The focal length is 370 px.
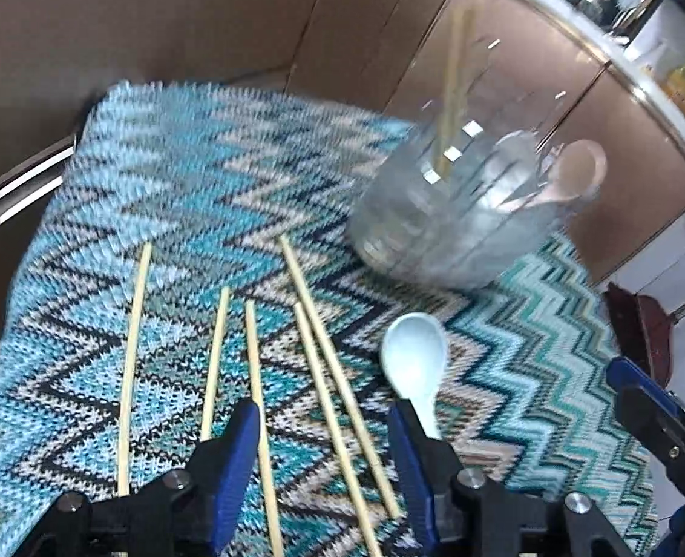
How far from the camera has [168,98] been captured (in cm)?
30.4

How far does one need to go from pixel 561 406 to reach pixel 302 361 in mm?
237

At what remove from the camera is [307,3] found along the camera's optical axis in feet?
1.42

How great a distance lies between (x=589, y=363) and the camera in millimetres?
327

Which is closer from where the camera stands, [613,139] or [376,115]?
[376,115]

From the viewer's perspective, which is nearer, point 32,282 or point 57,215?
point 32,282

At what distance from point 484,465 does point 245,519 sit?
159mm

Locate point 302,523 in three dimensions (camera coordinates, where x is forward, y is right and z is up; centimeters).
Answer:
(16.0, -1.9, -12.5)

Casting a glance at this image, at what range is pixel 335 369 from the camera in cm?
21.4

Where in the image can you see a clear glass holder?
[451, 218]

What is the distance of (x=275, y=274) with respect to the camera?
0.788 ft

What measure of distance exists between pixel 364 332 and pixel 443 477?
165 mm

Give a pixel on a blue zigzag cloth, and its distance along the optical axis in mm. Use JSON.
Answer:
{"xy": [186, 175], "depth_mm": 259}

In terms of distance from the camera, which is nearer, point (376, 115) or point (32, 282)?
point (32, 282)

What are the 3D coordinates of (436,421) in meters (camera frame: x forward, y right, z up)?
(0.223, 0.062, -0.091)

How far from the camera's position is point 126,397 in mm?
160

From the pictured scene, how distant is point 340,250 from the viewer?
0.27 meters

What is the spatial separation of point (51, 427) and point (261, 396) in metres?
0.12

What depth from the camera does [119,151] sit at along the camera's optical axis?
24.9 centimetres

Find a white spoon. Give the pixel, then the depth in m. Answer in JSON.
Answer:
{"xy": [415, 362], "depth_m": 0.226}
